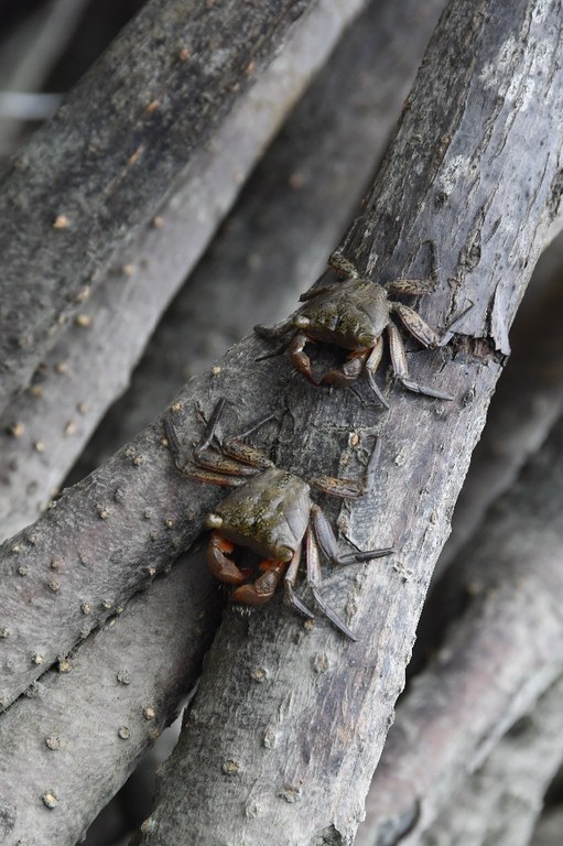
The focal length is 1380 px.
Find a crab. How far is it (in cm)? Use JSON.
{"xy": [268, 518], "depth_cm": 28.1}
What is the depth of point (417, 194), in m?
0.301
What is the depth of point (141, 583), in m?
0.302
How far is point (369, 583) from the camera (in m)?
0.284
